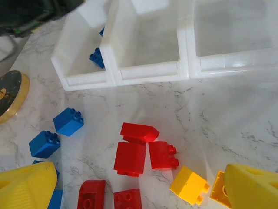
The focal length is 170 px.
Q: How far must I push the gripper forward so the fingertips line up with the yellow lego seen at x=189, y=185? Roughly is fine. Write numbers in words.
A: sixty-seven millimetres
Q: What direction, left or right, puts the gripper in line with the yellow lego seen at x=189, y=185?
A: right
